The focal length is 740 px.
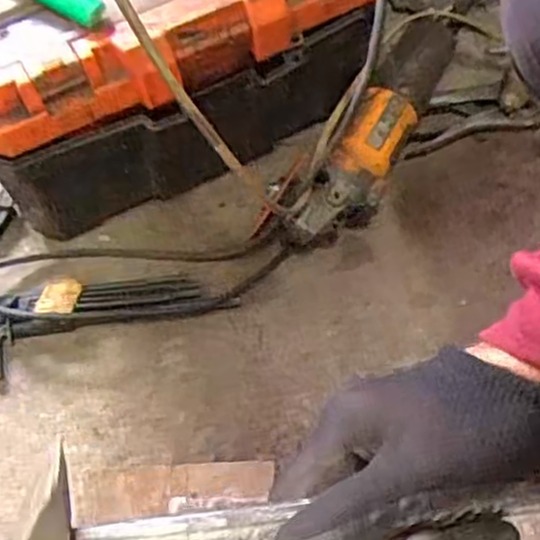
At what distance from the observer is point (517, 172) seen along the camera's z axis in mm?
744

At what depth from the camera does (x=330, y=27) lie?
0.617 meters

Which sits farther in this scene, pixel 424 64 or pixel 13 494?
pixel 424 64

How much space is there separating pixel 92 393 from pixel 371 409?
381mm

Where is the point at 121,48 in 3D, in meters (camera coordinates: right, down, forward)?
(-0.109, -0.163, 0.555)

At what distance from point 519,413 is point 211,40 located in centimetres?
38.8

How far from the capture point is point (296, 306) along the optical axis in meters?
0.679

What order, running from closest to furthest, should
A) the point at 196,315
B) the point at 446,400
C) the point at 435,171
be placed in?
the point at 446,400 < the point at 196,315 < the point at 435,171

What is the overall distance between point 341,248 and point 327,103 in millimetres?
147

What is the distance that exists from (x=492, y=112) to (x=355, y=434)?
1.763 ft

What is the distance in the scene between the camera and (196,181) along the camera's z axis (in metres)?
0.724

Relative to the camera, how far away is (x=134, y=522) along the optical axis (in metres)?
0.294

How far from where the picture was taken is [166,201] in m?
0.725

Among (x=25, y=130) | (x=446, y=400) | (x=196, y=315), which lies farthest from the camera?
(x=196, y=315)

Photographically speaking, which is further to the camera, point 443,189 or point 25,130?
point 443,189

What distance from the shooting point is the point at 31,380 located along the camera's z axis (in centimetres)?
65.2

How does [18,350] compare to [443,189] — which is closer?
[18,350]

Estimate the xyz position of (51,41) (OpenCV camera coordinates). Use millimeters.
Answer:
(-157, -164, 547)

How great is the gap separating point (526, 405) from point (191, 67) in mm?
390

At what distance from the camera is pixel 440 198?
0.735 m

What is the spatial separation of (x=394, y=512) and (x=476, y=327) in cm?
41.0

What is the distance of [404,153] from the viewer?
750 millimetres

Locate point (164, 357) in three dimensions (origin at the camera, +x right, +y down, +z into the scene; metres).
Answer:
(-0.093, 0.078, 0.658)
